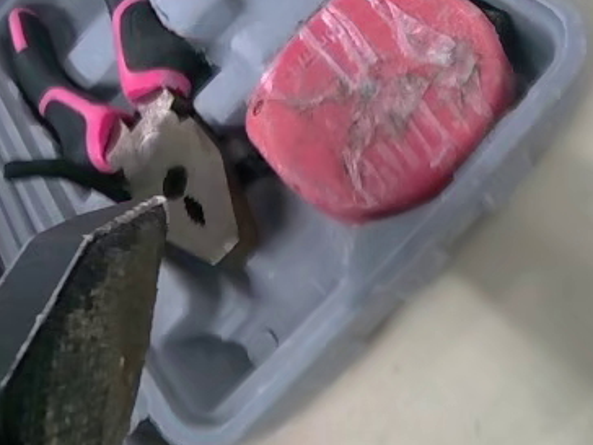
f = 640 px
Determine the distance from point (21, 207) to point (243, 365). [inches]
Roughly 3.5 inches.
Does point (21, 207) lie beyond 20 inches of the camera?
Nope
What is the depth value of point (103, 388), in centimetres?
Around 7.5 centimetres.
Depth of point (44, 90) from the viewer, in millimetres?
Approximately 202 millimetres.
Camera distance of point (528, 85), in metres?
I'd estimate 0.119 metres.
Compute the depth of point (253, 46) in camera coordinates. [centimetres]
I'd estimate 16.0 centimetres.
